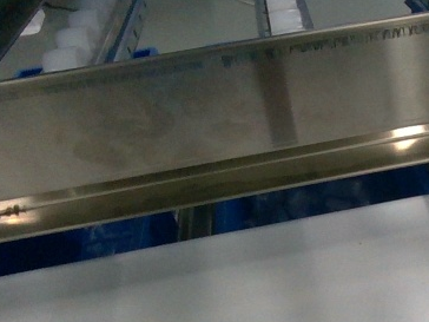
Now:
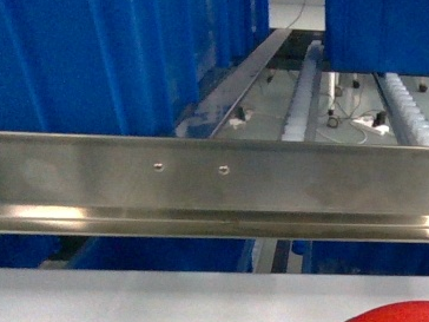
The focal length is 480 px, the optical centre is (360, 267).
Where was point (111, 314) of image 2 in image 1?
out of view
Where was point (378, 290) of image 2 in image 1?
[264, 251]
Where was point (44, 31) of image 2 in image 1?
out of view
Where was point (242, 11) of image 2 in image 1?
out of view
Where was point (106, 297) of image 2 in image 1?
out of view
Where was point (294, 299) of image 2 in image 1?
[148, 289]
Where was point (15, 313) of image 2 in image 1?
out of view
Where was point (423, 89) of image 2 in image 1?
out of view
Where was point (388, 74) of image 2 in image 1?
out of view
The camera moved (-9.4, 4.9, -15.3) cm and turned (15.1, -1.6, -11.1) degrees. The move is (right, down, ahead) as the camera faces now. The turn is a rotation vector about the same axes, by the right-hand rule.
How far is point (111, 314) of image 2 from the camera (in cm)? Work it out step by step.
Same point in image 1: out of view, so can't triangulate
Depth by eye ≈ 49.0 cm
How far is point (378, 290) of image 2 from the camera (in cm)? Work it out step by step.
Same point in image 1: (264, 251)
Lens distortion: small
Without the rotation = (264, 251) rotated by (-15.1, 1.6, 11.1) degrees = (269, 361)
Shift in x = 269 − 378 = -109 px
Pixels from centre = 269 − 360 = -91 px
Depth = (focal length × move right − pixels from centre × move ahead) ÷ shift = (480 × (-9.4) − (-91) × (-15.3)) ÷ (-109) = (-4512 − 1392.3) ÷ (-109) = -5904.3 ÷ (-109) = 54.2 cm
